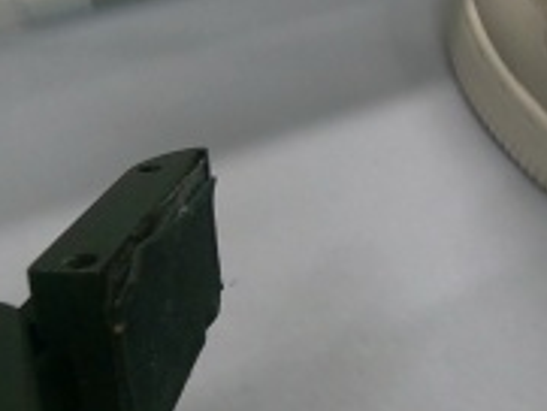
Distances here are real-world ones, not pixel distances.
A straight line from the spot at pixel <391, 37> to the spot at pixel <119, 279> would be 130 mm long.
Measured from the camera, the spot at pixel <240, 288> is 145 mm away.
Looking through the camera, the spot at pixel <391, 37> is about 182 mm away.
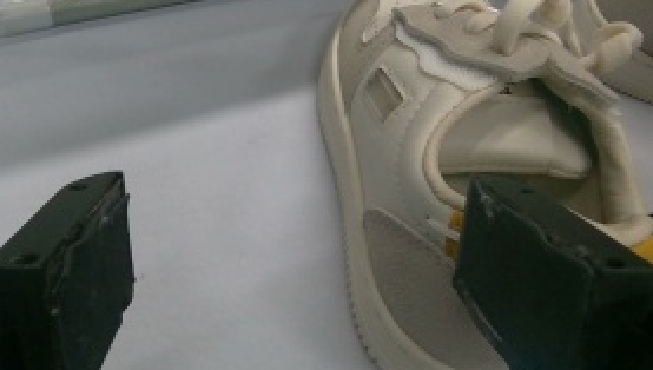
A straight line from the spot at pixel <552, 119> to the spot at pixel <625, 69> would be 147 mm long.
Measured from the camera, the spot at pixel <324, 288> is 160 mm away.
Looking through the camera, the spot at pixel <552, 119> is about 148 mm away.
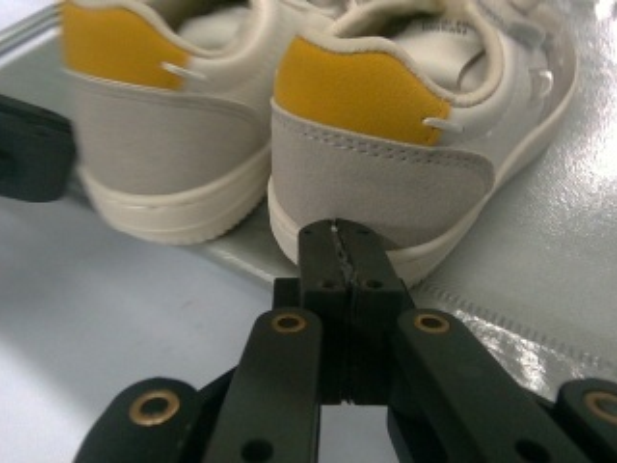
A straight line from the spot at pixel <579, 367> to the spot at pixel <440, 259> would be 45 mm long.
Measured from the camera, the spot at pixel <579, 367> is 113 mm away.
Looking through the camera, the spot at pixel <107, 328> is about 135 mm away.
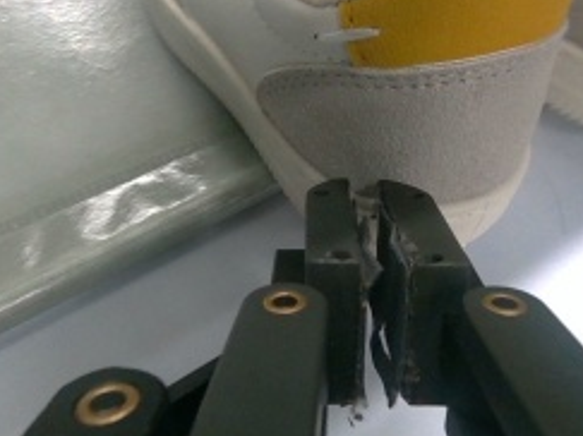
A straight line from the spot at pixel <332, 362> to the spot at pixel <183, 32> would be 104 mm long.
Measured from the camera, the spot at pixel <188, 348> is 128 mm away.
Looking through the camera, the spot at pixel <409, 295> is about 79 mm away.
